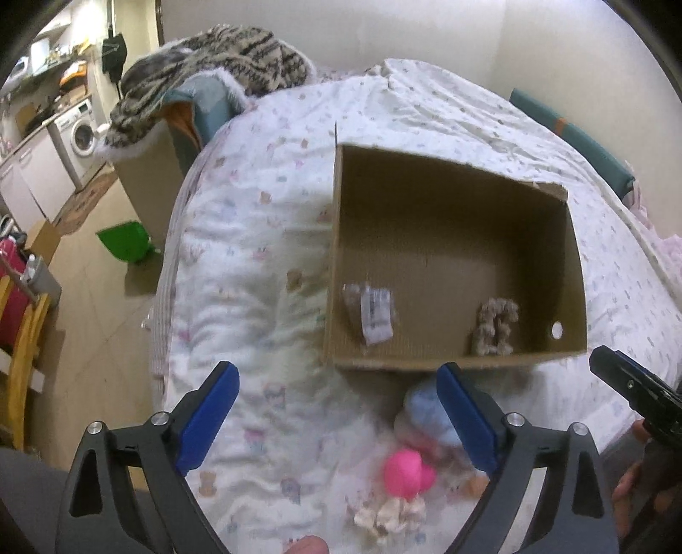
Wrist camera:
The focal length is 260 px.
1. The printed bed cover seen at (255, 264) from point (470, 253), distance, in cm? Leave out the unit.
26.9
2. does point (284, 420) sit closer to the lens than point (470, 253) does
yes
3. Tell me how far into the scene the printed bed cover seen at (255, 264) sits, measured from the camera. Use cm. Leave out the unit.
30.6
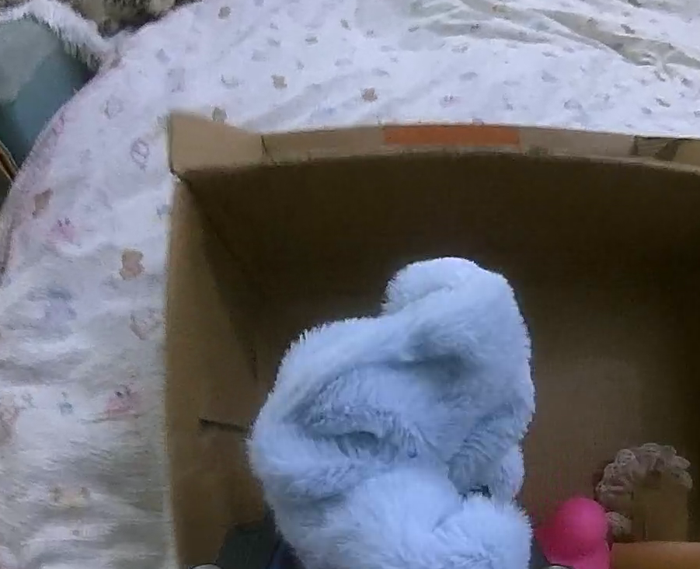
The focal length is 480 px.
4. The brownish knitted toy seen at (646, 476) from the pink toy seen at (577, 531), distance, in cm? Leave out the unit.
5.8
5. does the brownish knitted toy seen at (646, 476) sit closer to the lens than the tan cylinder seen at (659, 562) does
no
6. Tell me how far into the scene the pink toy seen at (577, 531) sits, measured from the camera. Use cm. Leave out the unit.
16.9
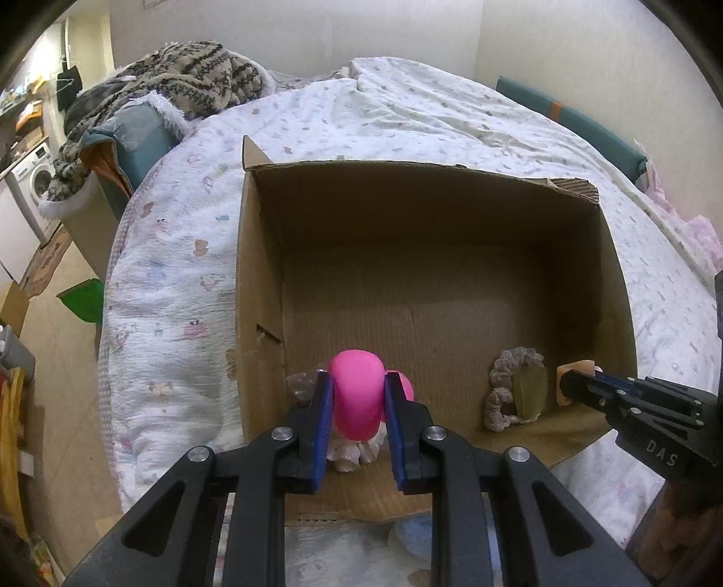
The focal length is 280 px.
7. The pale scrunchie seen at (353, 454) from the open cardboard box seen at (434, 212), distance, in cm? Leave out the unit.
17.6
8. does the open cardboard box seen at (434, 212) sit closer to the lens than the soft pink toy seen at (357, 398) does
no
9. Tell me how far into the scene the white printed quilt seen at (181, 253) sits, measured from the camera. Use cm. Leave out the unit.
27.4
